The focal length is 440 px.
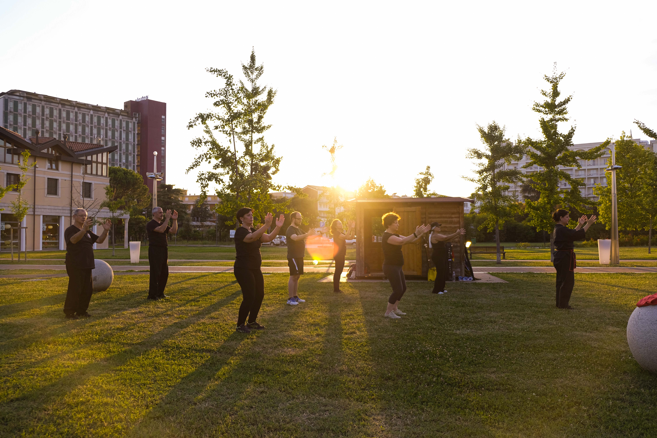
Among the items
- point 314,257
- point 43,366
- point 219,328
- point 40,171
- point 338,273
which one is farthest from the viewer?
point 40,171

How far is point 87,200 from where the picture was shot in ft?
150

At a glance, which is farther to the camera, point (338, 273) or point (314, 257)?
point (314, 257)

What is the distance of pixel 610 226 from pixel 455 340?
102 feet

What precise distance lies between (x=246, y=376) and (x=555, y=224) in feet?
76.3

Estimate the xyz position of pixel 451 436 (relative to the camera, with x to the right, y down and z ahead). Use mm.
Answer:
(967, 1708, 3430)

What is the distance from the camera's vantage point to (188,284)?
13.2 metres

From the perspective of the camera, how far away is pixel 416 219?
14.1 meters

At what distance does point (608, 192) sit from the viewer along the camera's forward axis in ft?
123

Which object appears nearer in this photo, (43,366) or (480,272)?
(43,366)

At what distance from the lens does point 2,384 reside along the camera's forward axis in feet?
14.8

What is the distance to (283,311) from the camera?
8.69 meters

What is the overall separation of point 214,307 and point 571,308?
24.0 ft

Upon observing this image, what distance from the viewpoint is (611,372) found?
193 inches

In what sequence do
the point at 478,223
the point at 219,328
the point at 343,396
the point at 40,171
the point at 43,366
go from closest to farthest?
the point at 343,396 → the point at 43,366 → the point at 219,328 → the point at 40,171 → the point at 478,223

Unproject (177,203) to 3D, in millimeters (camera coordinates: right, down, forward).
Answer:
(-27095, -2848, 78812)

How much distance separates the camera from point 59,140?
1758 inches

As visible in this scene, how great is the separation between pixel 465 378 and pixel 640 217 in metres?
38.9

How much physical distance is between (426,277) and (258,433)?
39.3 ft

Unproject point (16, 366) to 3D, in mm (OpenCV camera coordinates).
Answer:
(-3647, 1722, 5121)

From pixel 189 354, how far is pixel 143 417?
6.46 ft

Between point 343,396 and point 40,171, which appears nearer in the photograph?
point 343,396

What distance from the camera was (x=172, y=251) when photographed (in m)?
39.1
